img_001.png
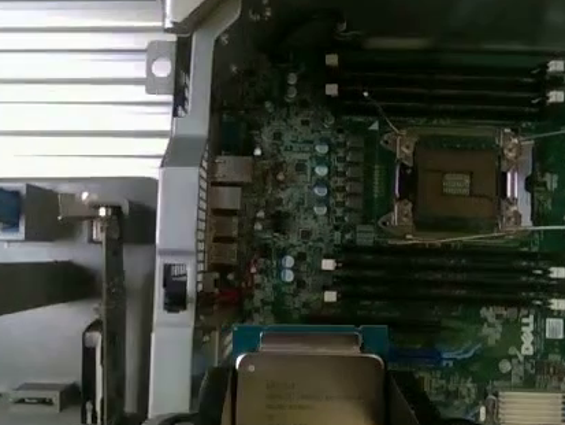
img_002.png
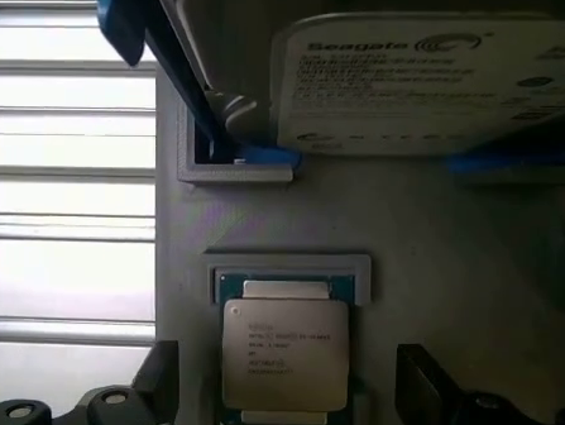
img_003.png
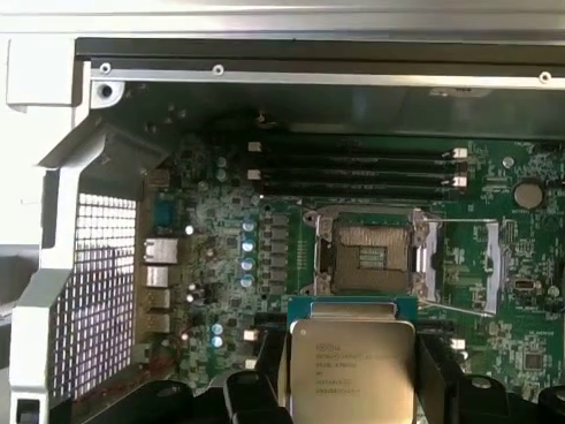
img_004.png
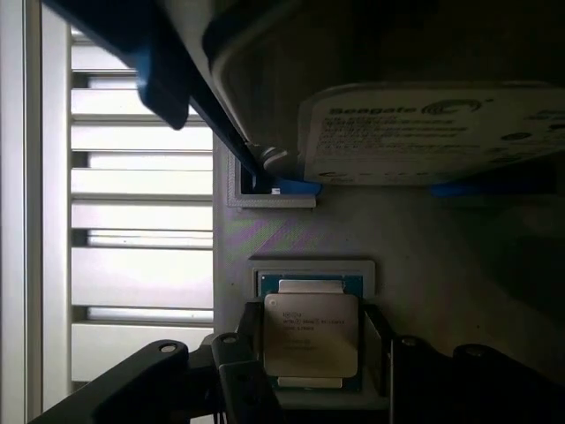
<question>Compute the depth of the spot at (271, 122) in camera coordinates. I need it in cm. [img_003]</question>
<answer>32.4</answer>
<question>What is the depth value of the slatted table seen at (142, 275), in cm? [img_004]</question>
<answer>17.7</answer>
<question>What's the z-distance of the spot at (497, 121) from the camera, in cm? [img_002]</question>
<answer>11.6</answer>
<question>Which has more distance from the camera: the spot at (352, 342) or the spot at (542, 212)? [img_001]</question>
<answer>spot at (542, 212)</answer>
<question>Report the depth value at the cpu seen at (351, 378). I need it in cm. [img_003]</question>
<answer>13.3</answer>
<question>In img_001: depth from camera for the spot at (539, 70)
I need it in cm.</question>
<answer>37.0</answer>
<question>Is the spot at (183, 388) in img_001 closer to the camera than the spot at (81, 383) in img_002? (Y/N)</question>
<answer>N.</answer>
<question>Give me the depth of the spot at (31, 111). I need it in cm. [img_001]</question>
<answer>39.9</answer>
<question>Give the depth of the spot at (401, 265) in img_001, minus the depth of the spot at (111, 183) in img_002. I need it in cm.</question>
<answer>18.3</answer>
